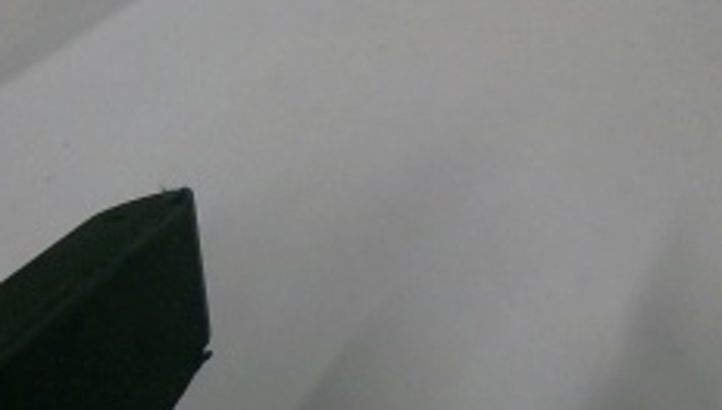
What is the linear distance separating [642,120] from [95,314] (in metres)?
0.138

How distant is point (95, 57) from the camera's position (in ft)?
0.569

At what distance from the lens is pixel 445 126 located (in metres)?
0.163

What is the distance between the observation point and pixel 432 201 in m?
0.151

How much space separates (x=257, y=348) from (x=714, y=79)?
137 mm

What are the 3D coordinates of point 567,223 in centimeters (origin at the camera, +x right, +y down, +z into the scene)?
(4.6, 0.4, 14.7)

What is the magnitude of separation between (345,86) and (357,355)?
2.74 inches

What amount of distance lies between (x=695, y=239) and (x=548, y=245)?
0.114 feet

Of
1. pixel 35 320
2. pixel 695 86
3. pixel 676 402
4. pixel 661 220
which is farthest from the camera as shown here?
pixel 695 86

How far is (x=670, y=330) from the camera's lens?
0.435ft

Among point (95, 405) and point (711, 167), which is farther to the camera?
point (711, 167)

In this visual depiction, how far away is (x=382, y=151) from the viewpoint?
0.520 ft

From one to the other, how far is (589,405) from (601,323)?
0.017 metres

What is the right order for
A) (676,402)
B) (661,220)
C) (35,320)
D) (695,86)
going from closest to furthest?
1. (35,320)
2. (676,402)
3. (661,220)
4. (695,86)

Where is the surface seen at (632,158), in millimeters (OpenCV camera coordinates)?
(67, -11, 158)

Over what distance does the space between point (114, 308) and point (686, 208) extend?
0.412ft

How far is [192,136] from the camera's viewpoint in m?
0.160

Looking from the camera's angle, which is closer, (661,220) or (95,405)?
(95,405)

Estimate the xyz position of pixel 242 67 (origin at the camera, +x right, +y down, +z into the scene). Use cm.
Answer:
(-2.8, -3.4, 17.3)

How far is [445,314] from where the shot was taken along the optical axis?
0.444ft

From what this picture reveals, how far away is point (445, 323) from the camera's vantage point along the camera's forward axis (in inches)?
5.29

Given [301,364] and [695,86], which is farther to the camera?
[695,86]

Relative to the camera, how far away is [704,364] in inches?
5.05
